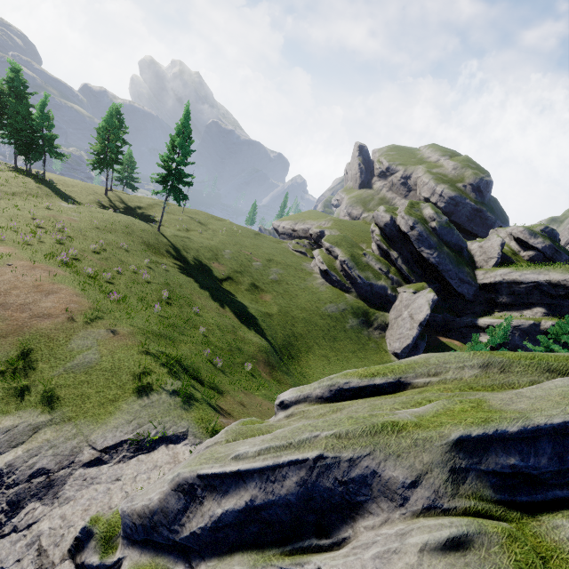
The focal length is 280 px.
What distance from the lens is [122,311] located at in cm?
1644

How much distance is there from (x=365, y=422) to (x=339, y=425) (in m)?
0.47

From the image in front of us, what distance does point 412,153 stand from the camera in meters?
75.4

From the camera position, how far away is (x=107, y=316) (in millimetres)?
15398

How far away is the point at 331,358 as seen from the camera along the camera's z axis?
104ft

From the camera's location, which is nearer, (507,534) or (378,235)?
(507,534)

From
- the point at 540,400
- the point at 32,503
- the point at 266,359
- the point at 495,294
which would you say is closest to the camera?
the point at 540,400

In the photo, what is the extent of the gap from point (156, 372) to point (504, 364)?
12.6 meters

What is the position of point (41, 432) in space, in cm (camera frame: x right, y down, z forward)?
(-843, 513, 986)

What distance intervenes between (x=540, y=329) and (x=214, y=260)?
1541 inches

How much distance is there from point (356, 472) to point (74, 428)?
1046cm

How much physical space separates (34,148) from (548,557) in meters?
55.2

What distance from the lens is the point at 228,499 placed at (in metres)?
5.32

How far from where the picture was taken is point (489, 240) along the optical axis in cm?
4091

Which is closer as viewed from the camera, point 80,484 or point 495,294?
point 80,484

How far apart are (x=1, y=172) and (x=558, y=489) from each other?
4959 centimetres

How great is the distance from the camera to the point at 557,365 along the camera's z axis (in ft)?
18.5

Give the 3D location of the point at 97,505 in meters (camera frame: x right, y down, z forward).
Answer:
(-5.38, 6.35, 8.18)

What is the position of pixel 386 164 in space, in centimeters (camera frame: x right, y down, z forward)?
(2543, -3009, 7106)

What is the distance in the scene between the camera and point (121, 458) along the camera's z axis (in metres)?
9.40

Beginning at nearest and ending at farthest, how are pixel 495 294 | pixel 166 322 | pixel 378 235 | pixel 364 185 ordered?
pixel 166 322
pixel 495 294
pixel 378 235
pixel 364 185

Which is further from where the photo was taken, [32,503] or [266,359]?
[266,359]

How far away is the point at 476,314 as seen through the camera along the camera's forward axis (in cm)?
3794
